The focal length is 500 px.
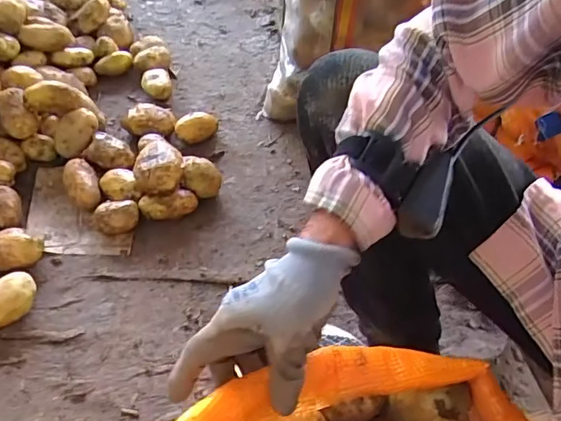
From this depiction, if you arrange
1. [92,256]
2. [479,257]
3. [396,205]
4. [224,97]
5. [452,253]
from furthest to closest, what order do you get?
[224,97], [92,256], [452,253], [479,257], [396,205]

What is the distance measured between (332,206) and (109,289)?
50.9 centimetres

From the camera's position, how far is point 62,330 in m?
0.71

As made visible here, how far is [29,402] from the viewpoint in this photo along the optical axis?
63.9cm

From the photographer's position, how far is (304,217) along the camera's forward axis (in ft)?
2.89

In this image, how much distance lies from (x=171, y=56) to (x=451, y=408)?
3.196 feet

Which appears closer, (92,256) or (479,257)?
(479,257)

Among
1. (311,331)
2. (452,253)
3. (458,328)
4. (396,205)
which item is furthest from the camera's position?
(458,328)

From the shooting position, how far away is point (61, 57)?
102.7 centimetres

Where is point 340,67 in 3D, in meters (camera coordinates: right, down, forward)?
(0.058, -0.138, 0.483)

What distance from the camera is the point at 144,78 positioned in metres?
1.08

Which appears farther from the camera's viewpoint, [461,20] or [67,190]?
[67,190]

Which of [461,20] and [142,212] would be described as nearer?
[461,20]

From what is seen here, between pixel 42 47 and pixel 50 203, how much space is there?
38.4cm

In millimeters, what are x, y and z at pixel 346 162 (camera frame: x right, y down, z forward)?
(50, -37, 382)

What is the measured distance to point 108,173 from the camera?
866 mm

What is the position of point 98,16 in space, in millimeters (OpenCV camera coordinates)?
(-410, -436, 1123)

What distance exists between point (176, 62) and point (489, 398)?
3.170ft

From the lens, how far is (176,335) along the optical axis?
716 millimetres

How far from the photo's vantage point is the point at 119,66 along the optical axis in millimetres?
1092

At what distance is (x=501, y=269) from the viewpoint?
1.447ft

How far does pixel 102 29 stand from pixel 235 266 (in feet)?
2.19

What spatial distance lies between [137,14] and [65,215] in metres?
0.70
